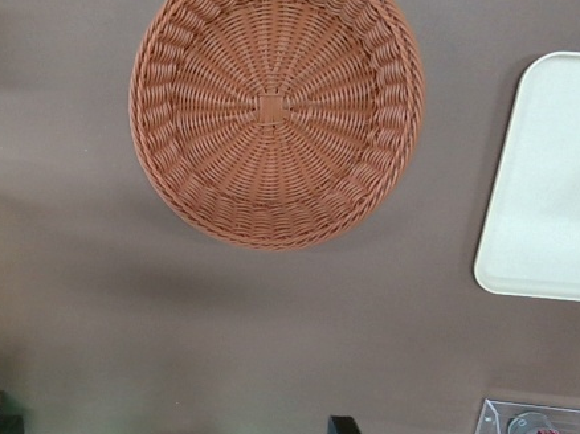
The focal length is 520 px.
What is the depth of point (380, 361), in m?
0.655
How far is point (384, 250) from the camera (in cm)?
60.5
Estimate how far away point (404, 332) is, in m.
0.638
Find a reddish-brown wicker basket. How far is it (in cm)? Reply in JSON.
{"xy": [277, 90], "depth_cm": 54.6}
